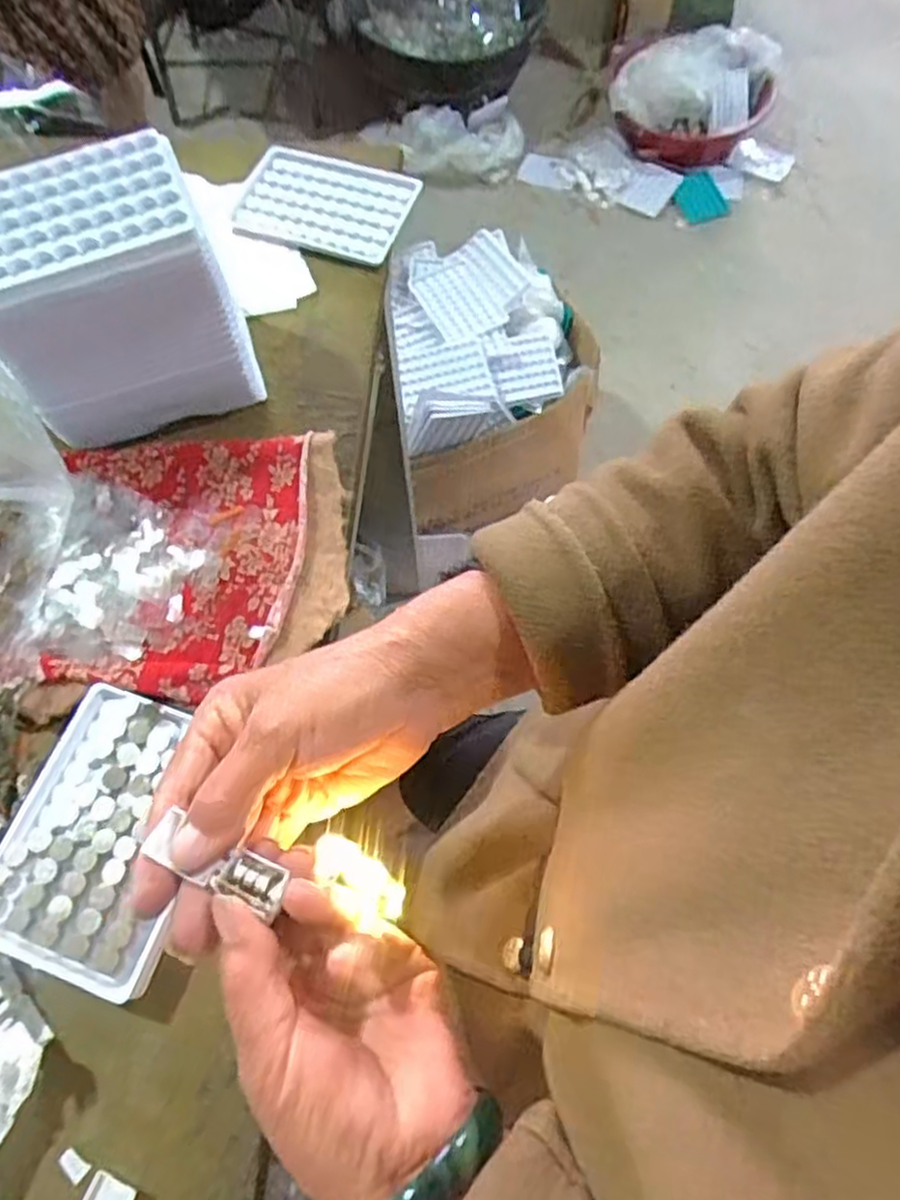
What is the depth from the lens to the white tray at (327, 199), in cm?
54.2
